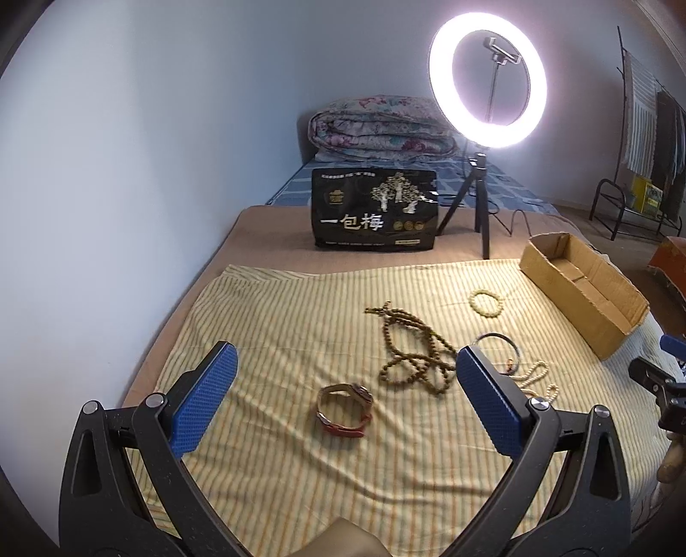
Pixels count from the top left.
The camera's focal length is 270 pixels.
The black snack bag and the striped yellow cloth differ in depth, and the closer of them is the striped yellow cloth.
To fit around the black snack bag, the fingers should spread 0.155m.
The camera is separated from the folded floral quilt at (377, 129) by 1.079m.
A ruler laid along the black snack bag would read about 0.235m.
